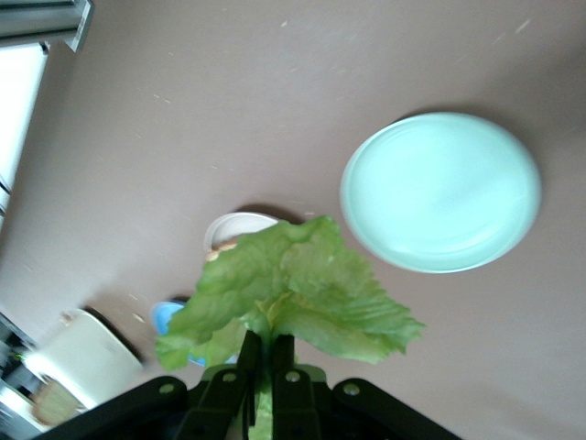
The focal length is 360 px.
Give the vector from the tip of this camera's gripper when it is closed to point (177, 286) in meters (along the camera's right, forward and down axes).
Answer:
(-0.231, 0.559, 0.073)

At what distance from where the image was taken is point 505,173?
0.363 m

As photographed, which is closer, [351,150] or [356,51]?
[356,51]

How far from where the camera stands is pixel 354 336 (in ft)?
0.482

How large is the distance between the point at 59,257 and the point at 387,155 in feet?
2.714

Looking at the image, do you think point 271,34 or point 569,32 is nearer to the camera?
point 569,32

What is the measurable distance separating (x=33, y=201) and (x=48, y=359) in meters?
0.373

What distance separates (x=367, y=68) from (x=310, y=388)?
338mm

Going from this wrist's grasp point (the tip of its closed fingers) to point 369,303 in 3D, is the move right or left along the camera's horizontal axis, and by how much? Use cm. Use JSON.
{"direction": "right", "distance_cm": 4.1}

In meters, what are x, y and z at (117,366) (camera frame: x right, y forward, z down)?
(-0.464, 0.918, 0.378)

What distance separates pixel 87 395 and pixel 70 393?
2.57 inches

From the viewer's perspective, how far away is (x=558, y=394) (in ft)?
1.646

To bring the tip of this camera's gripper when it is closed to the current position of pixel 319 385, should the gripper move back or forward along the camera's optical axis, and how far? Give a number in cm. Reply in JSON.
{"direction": "back", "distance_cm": 4.3}

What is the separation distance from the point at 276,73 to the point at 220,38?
0.255ft

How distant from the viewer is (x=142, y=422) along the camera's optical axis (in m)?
0.097

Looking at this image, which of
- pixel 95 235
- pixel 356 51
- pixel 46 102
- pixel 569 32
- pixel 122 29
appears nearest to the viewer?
pixel 569 32

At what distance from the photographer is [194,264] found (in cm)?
65.9

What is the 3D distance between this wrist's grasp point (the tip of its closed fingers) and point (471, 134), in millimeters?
304

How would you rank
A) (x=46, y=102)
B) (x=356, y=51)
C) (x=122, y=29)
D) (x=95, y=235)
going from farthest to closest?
(x=95, y=235), (x=46, y=102), (x=122, y=29), (x=356, y=51)

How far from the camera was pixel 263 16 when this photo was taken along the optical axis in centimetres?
37.7

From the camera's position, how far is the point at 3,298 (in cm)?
115.5

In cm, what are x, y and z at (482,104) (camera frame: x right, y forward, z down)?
(18.3, 34.4, -11.5)

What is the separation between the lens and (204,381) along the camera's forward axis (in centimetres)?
12.1

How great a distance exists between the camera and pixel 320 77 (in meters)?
0.389

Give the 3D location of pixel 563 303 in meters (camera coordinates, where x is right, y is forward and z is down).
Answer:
(0.325, 0.425, 0.100)

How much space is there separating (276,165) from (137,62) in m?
0.229
